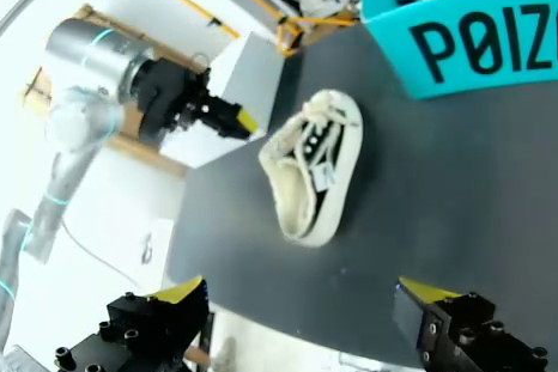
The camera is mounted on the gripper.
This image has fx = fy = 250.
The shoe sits 321mm from the camera.
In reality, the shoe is 135mm wide.
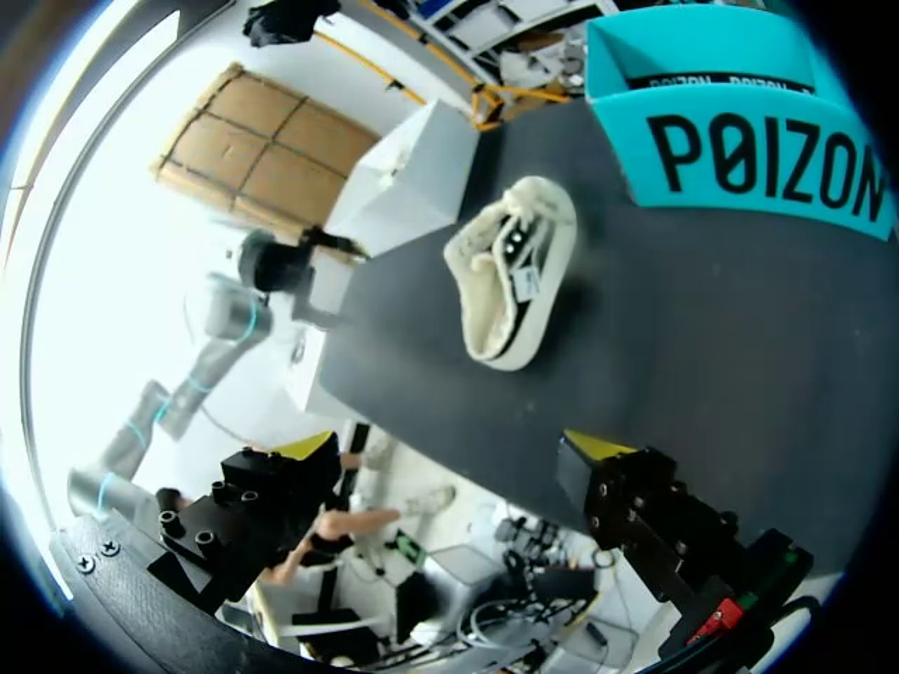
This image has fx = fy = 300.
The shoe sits 293mm from the camera.
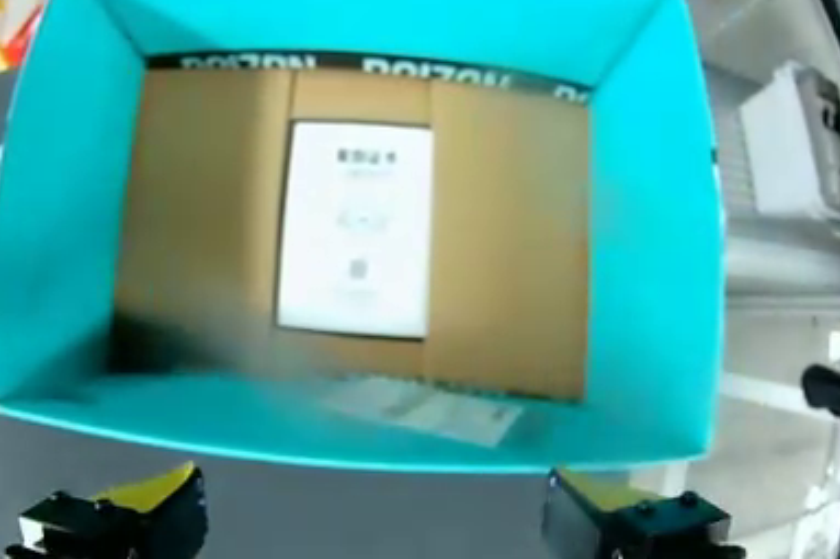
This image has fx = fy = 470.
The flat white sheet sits 344mm from the camera.
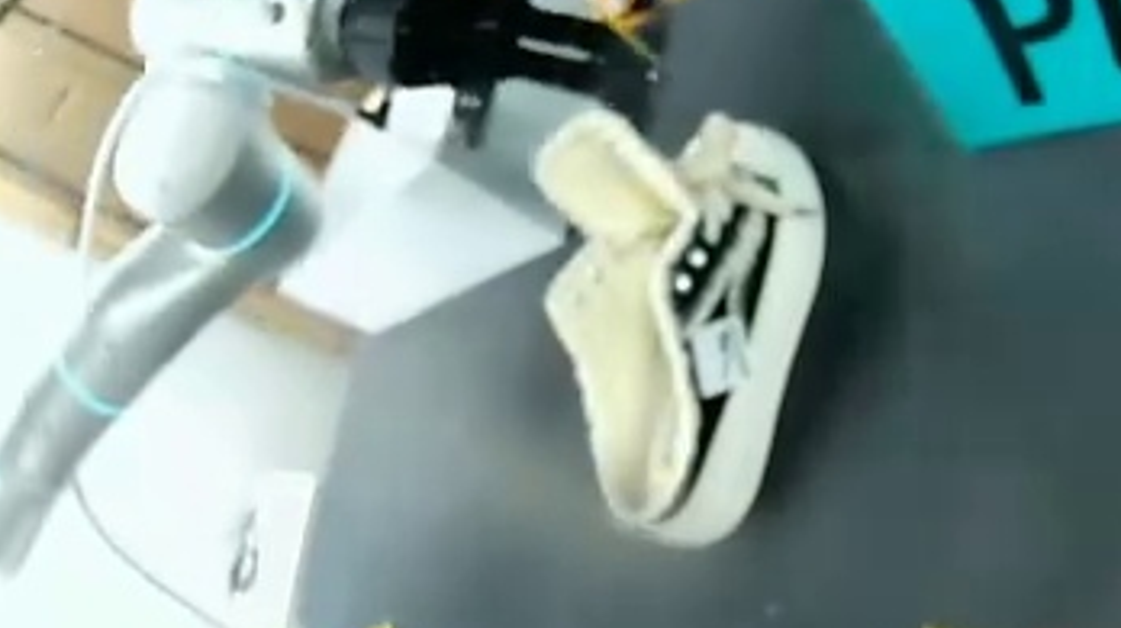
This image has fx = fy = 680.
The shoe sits 323mm from the camera.
